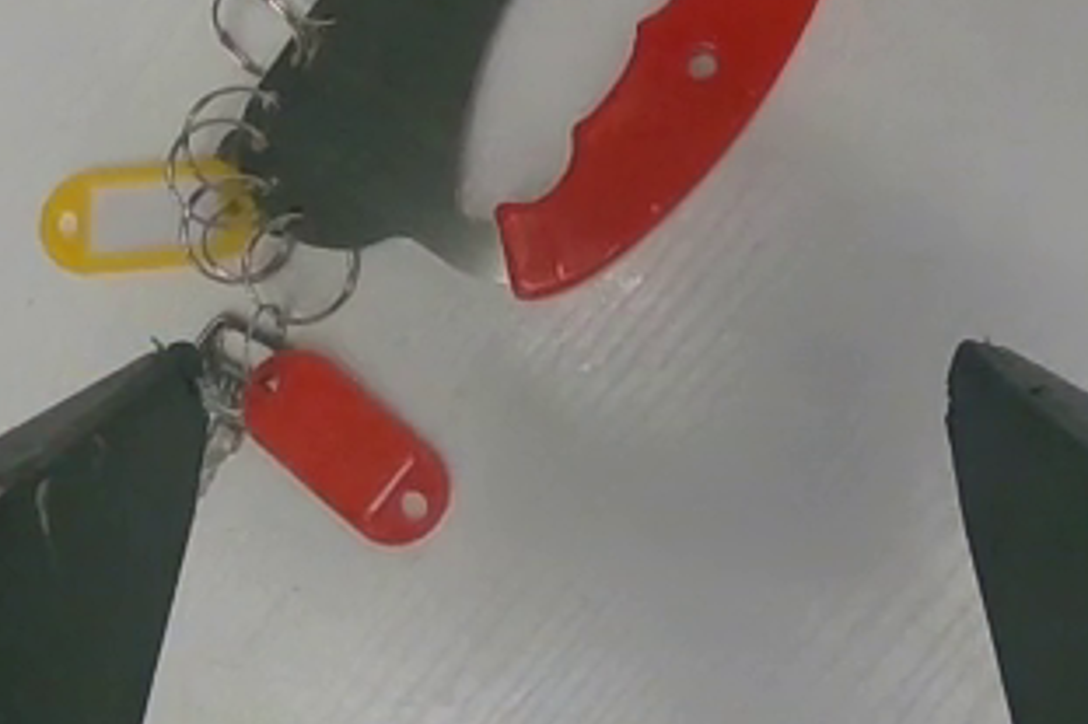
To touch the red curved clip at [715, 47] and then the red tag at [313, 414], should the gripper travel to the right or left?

Left.

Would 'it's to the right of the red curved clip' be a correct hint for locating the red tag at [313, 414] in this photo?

No.

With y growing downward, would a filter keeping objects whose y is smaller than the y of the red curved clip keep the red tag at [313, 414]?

No.

